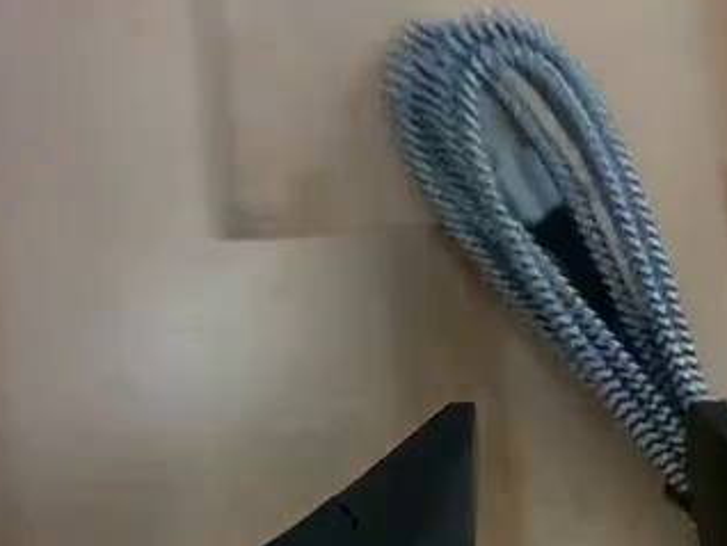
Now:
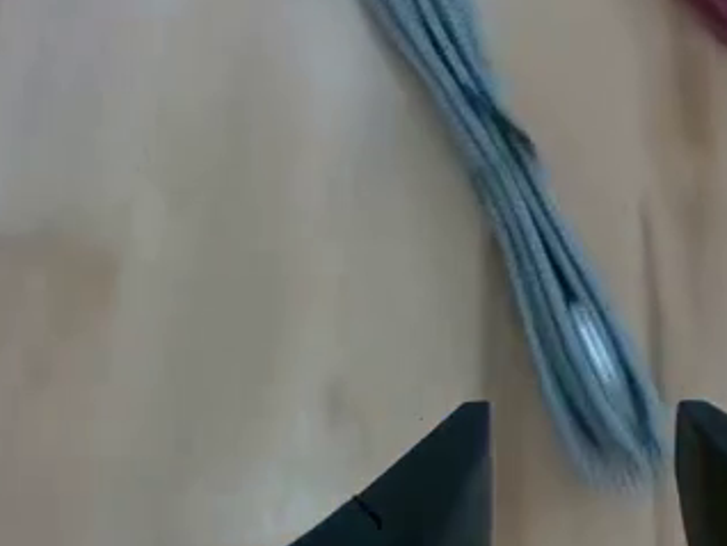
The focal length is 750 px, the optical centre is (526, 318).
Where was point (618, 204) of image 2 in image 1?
out of view
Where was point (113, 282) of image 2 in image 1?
out of view
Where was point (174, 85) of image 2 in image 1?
out of view
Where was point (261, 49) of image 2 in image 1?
out of view
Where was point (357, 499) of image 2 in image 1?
on the gripper
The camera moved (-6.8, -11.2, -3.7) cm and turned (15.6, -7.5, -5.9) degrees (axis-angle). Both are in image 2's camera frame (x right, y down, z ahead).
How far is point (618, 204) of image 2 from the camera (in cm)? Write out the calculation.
Same point in image 1: out of view, so can't triangulate
Depth ≈ 20.6 cm
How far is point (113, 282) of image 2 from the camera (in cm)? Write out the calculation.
Same point in image 1: out of view, so can't triangulate
Depth ≈ 17.9 cm
